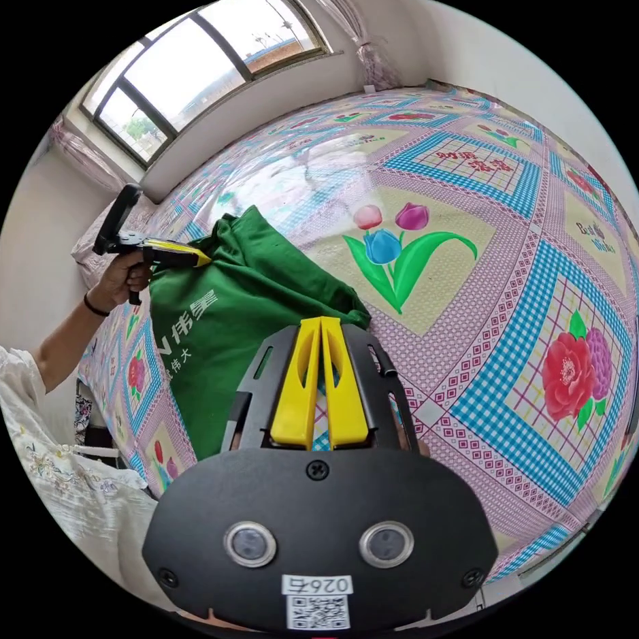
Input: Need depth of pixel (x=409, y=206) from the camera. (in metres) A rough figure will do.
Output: 0.23
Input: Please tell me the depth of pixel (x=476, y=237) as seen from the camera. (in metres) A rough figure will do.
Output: 0.18
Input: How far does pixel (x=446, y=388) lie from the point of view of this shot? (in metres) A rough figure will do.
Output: 0.14
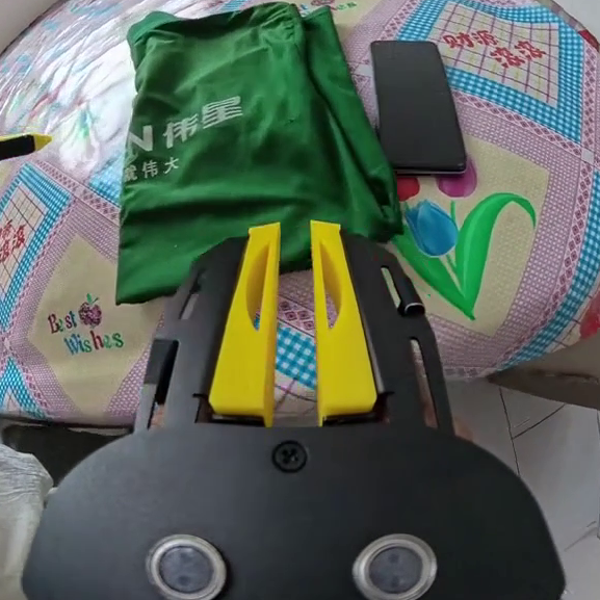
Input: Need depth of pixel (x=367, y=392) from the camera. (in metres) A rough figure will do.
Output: 0.07
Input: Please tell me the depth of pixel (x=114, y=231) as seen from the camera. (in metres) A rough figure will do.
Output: 0.29
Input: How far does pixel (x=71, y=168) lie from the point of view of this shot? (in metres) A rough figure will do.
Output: 0.33
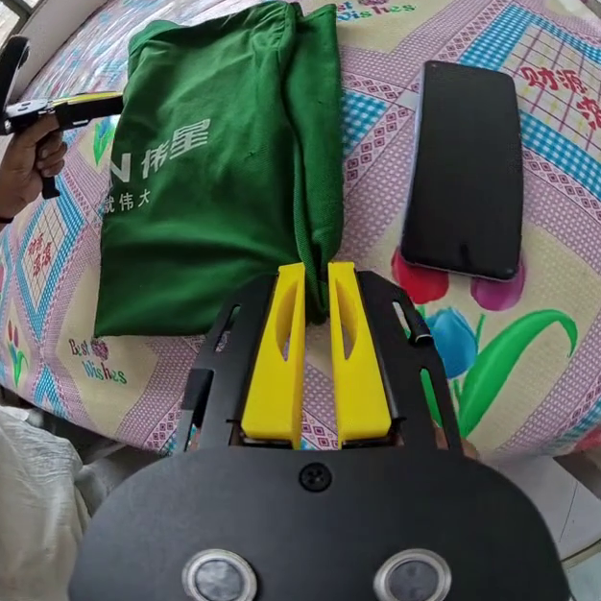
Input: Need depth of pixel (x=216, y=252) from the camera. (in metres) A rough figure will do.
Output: 0.22
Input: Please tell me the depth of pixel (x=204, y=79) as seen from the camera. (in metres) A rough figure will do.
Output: 0.24
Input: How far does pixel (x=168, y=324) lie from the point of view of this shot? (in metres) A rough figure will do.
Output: 0.23
